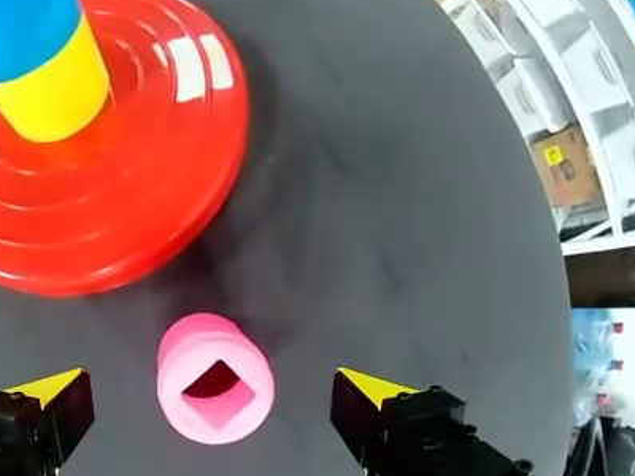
point column 229, row 53 observed depth: 5.3 inches
point column 453, row 75/point column 135, row 362 farther from lens: Point column 453, row 75
distance to point column 269, row 3 minus distance to point column 235, row 295: 1.3 inches
3D distance between point column 329, row 103 and point column 334, row 467: 7.6 inches
point column 334, row 467 distance to camera: 5.9 inches
Euclidean point column 235, row 295–point column 269, row 3: 6.9 inches
distance camera to point column 329, row 103: 6.9 inches
Euclidean distance point column 453, row 75 to point column 229, row 53: 7.0 inches
